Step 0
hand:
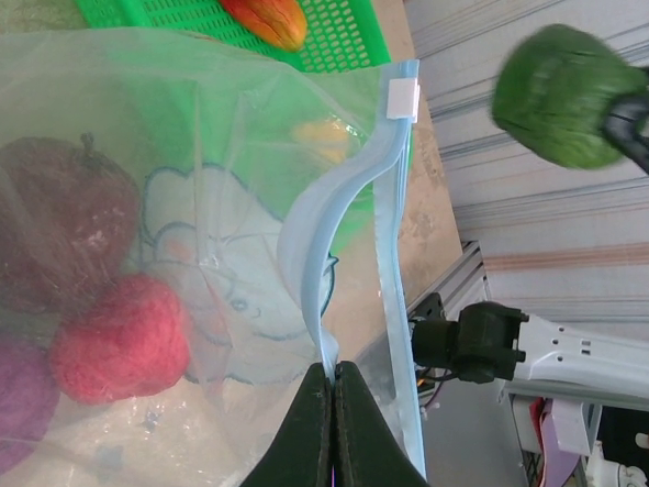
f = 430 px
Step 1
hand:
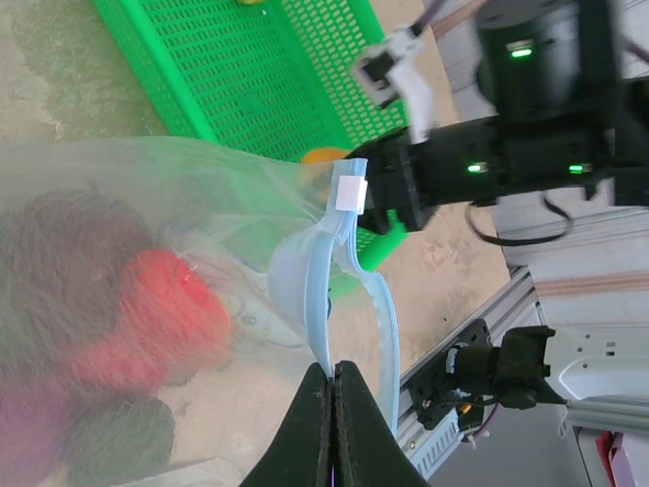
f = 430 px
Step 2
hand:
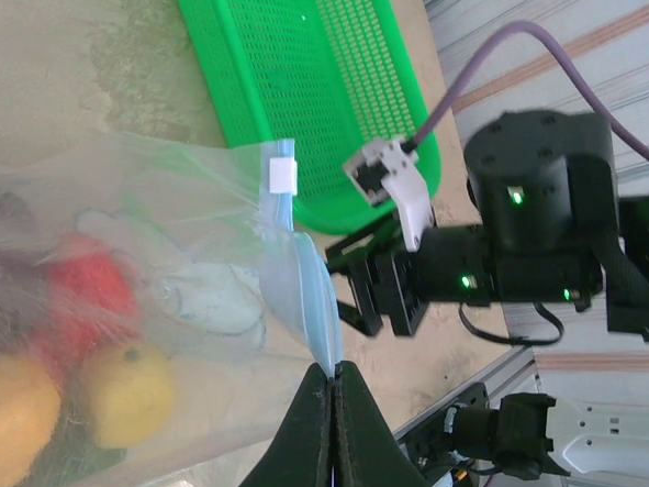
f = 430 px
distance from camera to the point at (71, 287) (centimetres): 25.9
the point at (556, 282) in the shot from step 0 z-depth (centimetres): 75.8
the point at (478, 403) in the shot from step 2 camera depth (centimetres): 63.1
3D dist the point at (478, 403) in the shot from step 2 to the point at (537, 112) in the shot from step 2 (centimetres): 51.8
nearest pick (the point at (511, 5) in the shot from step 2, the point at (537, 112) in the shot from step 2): point at (537, 112) in the shot from step 2
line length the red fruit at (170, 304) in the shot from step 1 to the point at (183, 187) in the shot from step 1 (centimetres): 8.7
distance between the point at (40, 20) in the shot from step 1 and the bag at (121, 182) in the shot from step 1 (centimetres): 14.3
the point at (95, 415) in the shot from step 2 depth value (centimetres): 24.6
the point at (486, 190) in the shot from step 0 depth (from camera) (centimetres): 78.0
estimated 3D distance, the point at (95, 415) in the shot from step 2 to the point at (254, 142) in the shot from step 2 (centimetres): 22.7
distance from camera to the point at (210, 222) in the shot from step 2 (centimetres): 29.2
